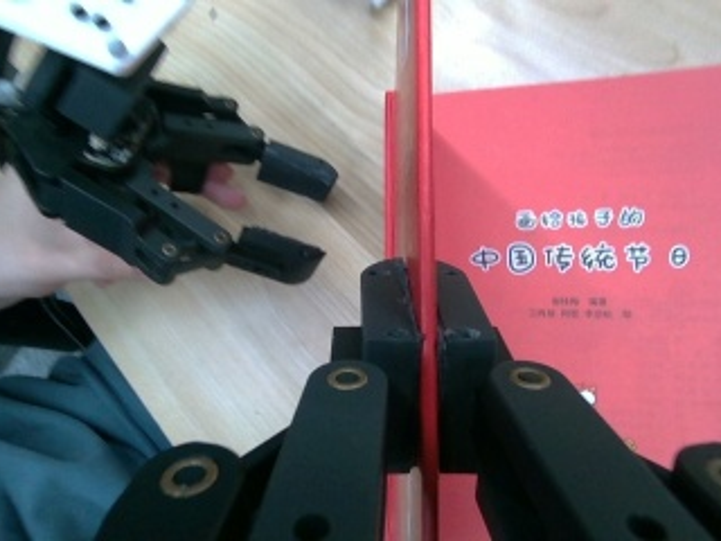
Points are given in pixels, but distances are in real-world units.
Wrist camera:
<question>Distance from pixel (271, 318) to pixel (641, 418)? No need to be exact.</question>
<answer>~20 cm</answer>
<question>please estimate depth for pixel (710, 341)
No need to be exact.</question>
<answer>It's roughly 21 cm from the lens.</answer>
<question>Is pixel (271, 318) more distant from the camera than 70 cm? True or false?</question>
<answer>False.</answer>
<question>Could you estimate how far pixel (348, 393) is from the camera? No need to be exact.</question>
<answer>Depth: 7 cm.</answer>
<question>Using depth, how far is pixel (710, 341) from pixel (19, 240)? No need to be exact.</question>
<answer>About 32 cm, straight-line.</answer>
